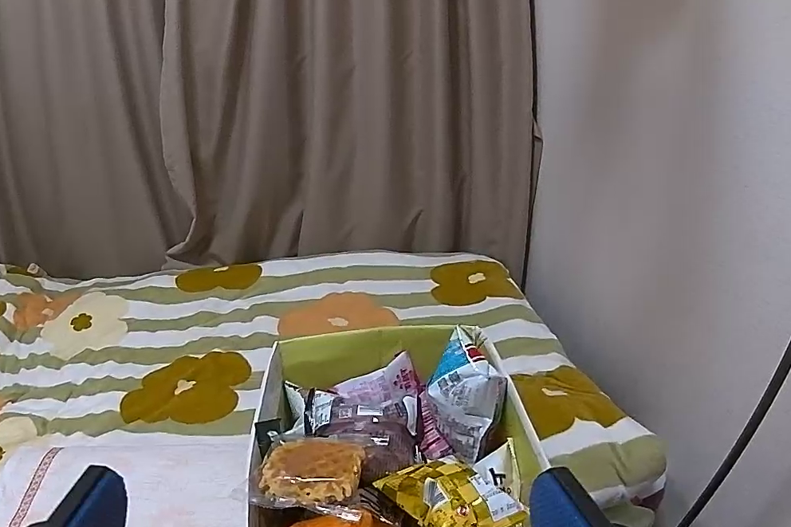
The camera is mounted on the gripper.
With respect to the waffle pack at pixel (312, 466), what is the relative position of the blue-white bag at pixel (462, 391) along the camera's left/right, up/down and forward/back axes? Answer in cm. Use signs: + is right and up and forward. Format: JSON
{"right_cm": 14, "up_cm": 5, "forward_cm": 7}

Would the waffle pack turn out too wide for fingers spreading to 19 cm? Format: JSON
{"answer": false}

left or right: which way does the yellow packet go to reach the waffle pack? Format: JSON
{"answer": "left"}

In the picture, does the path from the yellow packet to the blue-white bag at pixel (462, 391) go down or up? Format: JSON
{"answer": "up"}

